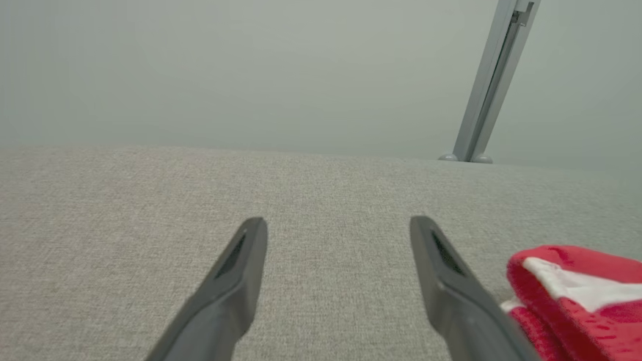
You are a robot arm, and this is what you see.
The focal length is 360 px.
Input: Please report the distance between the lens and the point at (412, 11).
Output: Close to 545 millimeters.
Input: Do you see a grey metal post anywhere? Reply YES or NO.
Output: YES
